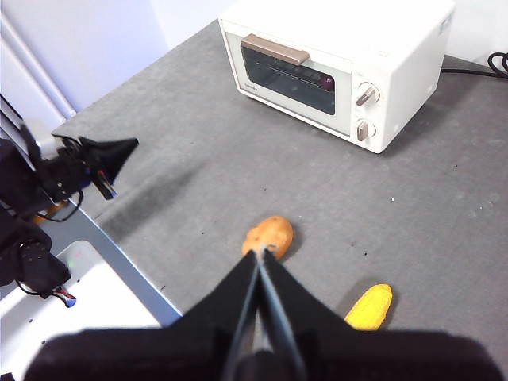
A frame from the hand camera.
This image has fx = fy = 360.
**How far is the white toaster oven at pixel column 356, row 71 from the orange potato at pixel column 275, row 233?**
27.4 centimeters.

